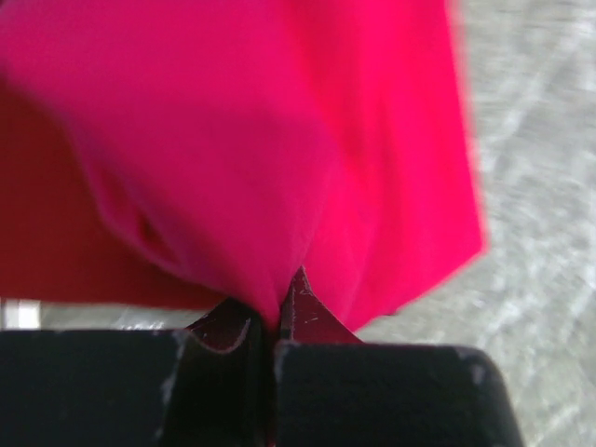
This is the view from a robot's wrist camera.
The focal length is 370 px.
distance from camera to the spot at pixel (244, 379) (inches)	2.2
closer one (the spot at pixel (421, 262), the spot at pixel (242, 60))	spot at pixel (242, 60)
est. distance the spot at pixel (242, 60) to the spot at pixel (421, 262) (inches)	6.5
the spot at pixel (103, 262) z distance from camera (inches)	8.0
